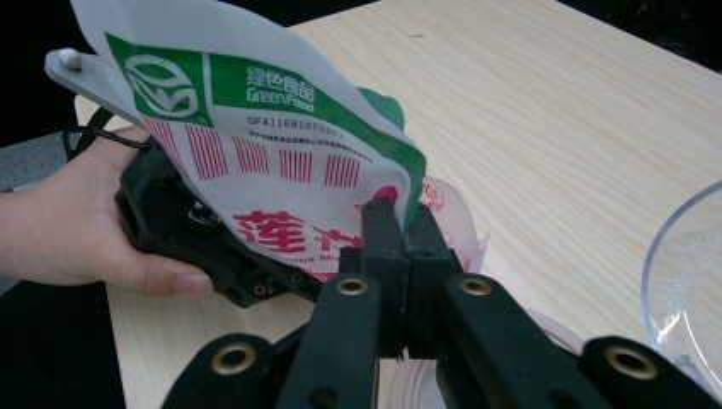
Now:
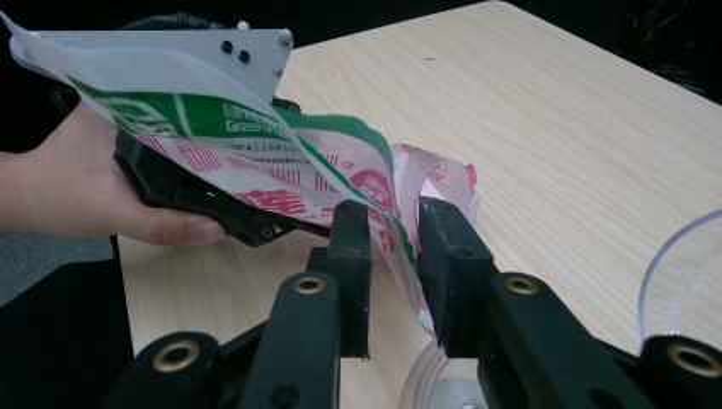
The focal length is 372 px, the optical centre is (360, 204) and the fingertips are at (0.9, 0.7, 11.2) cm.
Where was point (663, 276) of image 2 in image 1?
[667, 253]
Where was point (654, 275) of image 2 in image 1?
[658, 252]
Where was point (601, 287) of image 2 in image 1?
[600, 265]
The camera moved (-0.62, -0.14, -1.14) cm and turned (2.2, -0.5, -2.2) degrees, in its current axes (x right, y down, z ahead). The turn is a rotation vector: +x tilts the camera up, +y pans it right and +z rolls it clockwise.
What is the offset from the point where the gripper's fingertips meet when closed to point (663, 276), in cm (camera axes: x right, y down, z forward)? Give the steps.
Match in image 1: (667, 253)
Lens distortion: small
Corrected for the turn = (667, 253) rotated by (-2.2, 0.5, 2.2) degrees = (672, 280)
Shift in x = 672 − 663 = 9 px, too small to triangulate
Depth by eye ≈ 11.9 cm
Right of the camera = (x − centre x) × depth ÷ focal length = (663 − 360) × 11.9 ÷ 372 = 9.7 cm
Down from the camera = (y − centre y) × depth ÷ focal length = (276 − 204) × 11.9 ÷ 372 = 2.3 cm
Offset = (right, down, depth) − fingertips = (9.7, 2.3, 11.9) − (0.9, 0.7, 11.2) = (8.8, 1.6, 0.7) cm
If I closed now, would that point be between the fingertips? no
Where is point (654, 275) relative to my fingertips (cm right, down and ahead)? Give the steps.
Match in image 1: (658, 252)
Lens distortion: small
Corrected for the turn = (658, 252) rotated by (-2.2, 0.5, 2.2) degrees = (663, 279)
Shift in x = 663 − 654 = 9 px, too small to triangulate
Depth by eye ≈ 12.1 cm
Right of the camera = (x − centre x) × depth ÷ focal length = (654 − 360) × 12.1 ÷ 372 = 9.6 cm
Down from the camera = (y − centre y) × depth ÷ focal length = (275 − 204) × 12.1 ÷ 372 = 2.3 cm
Offset = (right, down, depth) − fingertips = (9.6, 2.3, 12.1) − (0.9, 0.7, 11.2) = (8.7, 1.6, 0.9) cm
If I closed now, would that point be between the fingertips? no
